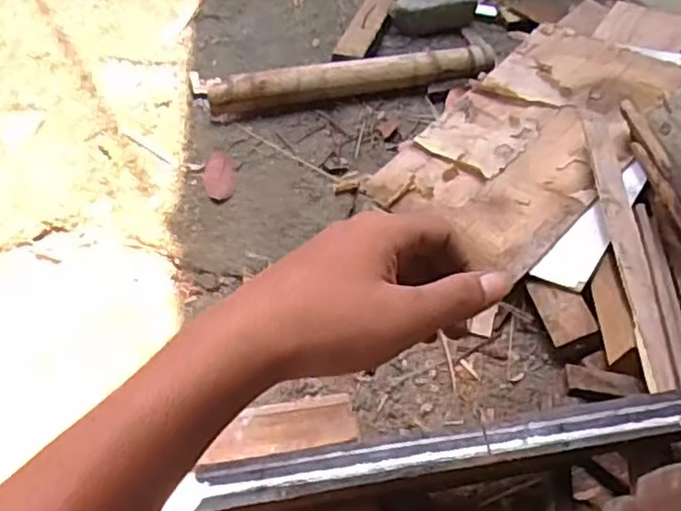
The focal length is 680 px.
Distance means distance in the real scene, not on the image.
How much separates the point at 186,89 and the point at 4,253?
1.552 ft

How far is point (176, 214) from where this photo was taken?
43.14 inches

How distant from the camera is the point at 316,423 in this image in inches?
31.21

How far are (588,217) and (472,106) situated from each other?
325mm

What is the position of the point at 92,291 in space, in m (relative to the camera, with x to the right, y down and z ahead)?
(-0.376, 0.054, 1.022)

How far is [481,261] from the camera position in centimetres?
101.0

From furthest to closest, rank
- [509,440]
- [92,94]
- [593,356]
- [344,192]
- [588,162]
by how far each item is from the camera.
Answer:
[92,94]
[344,192]
[588,162]
[593,356]
[509,440]

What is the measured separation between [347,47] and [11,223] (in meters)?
0.719

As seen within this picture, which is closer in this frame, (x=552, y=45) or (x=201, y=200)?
(x=201, y=200)

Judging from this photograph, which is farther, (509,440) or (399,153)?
(399,153)

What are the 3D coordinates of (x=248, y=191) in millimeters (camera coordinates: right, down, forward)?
(-157, -109, 1150)

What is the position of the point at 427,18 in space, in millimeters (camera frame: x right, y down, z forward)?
(189, -512, 1462)

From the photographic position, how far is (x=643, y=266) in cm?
89.4

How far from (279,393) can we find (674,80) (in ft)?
2.642

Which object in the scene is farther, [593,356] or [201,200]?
[201,200]

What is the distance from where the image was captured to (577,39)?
123.2 cm

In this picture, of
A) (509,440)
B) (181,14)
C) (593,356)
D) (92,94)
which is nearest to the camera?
(509,440)

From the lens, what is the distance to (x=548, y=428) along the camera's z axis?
27.97 inches

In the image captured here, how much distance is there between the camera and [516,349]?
0.960 metres

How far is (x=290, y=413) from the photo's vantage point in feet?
2.640

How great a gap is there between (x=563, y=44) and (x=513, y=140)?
23.7cm

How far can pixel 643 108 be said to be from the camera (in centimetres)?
103.8

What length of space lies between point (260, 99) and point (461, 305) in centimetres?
101.3
